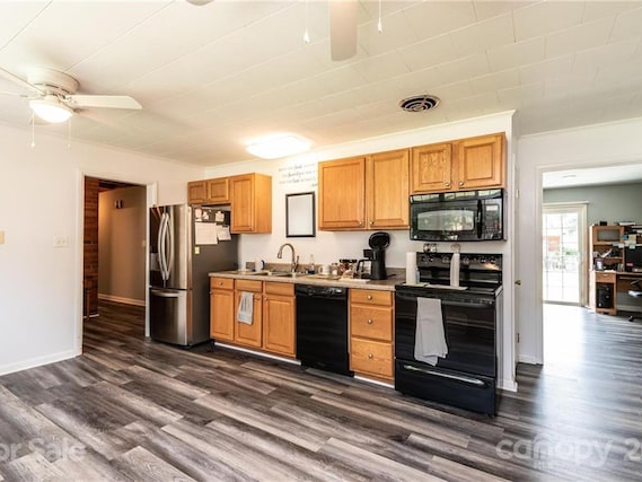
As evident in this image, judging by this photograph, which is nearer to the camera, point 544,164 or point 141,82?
point 141,82

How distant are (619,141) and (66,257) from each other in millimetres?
5703

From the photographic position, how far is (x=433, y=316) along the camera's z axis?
2.51 m

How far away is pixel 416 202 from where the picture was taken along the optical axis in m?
2.95

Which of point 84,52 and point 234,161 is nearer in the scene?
point 84,52

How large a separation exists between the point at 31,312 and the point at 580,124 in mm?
5703

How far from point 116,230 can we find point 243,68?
6.08 m

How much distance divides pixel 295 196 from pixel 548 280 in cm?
611

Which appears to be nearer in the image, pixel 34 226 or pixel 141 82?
pixel 141 82

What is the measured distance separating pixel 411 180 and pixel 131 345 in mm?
3784

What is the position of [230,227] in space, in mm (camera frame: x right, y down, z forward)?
(-1186, -178, 4415)

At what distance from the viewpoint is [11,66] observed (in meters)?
2.17

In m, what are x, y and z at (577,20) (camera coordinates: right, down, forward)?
(1.31, -1.12, 1.63)

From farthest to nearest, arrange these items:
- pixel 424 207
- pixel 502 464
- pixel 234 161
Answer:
pixel 234 161
pixel 424 207
pixel 502 464

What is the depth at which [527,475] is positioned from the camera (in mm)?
1737

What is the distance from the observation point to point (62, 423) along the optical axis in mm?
2344

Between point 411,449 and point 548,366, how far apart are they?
2.17 m

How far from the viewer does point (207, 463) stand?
1.91 metres

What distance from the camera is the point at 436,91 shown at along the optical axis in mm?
2444

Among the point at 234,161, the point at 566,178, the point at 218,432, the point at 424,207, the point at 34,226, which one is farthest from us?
the point at 566,178

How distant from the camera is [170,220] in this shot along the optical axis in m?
4.09

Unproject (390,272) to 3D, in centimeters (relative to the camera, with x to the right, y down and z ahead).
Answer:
(74, 33, 342)

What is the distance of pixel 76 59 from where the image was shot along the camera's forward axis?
208cm
